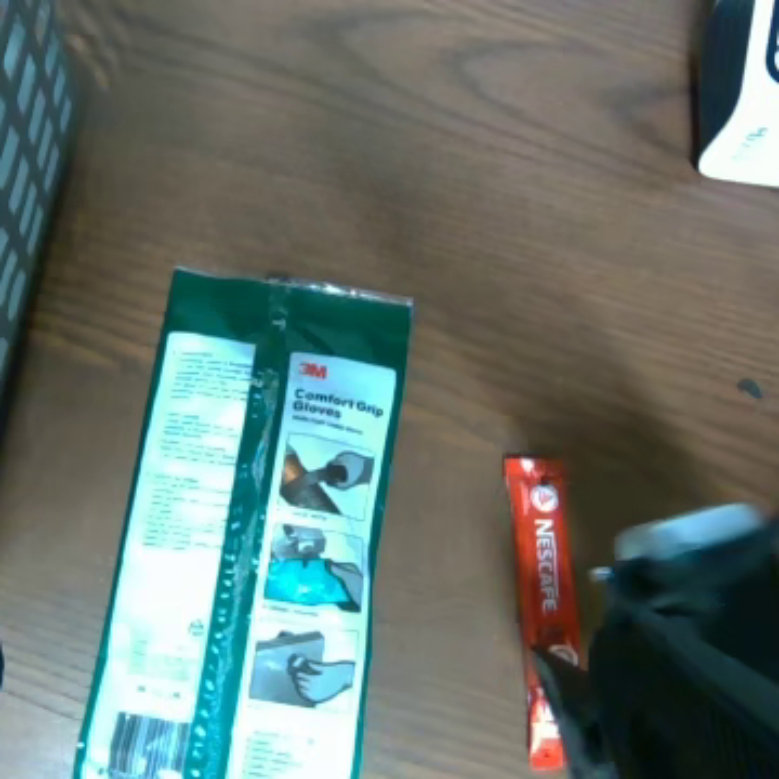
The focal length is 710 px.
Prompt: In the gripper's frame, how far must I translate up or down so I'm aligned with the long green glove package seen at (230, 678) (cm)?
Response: 20.4 down

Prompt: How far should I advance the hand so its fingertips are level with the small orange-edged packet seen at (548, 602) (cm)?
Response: 20.9

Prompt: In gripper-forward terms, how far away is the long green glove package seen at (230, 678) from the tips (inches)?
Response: 6.9

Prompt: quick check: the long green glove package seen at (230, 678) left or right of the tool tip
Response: left

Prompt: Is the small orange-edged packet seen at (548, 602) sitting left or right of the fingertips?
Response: right

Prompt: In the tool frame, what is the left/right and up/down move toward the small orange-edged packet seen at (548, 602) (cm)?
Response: 13.5 to the right; 18.8 down

